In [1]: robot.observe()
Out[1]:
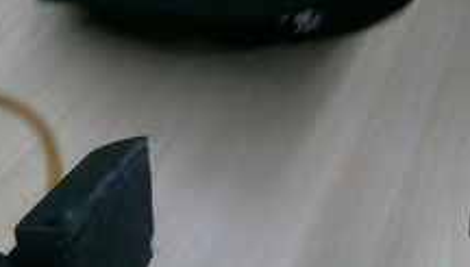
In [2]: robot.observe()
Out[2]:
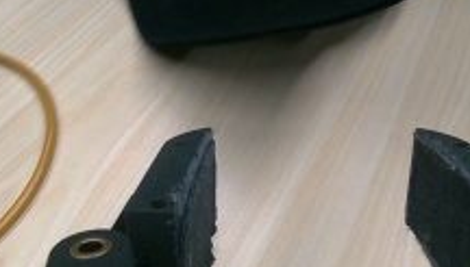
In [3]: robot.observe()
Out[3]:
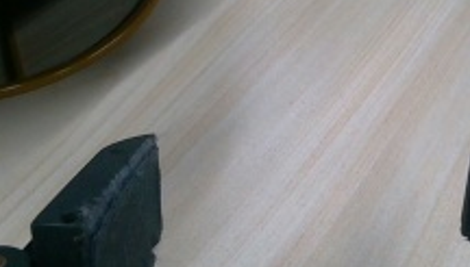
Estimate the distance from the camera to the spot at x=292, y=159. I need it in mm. around 173 millimetres
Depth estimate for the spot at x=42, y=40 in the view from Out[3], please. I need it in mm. around 212 millimetres
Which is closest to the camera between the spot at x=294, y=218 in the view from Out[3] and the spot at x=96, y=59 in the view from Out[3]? the spot at x=294, y=218 in the view from Out[3]
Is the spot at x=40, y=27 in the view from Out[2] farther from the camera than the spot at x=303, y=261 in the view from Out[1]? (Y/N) Y
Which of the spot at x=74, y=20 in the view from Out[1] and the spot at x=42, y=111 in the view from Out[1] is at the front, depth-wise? the spot at x=42, y=111 in the view from Out[1]
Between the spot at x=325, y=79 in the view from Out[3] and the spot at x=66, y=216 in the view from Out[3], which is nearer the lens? the spot at x=66, y=216 in the view from Out[3]
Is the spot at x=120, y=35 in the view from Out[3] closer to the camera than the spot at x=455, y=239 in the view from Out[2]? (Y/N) N
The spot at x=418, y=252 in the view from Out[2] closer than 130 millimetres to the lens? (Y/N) N
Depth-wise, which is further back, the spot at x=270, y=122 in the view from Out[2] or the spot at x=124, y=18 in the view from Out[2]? the spot at x=124, y=18 in the view from Out[2]
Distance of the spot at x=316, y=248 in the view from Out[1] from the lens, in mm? around 212 millimetres
